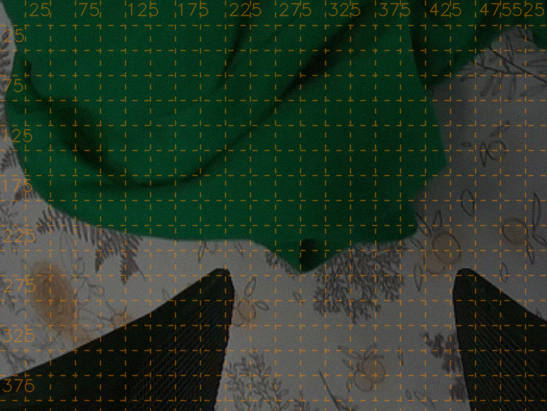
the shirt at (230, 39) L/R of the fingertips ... left
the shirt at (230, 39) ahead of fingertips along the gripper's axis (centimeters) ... 3.7
